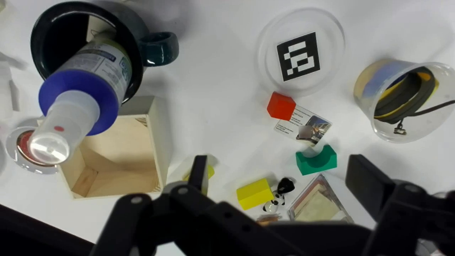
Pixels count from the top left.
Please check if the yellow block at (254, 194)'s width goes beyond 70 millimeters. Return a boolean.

False

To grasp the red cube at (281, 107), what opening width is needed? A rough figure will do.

~39 millimeters

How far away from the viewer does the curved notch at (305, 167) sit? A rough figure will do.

~433 millimeters

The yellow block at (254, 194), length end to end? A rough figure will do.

~60 millimeters

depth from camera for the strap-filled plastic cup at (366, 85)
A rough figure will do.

~364 millimeters

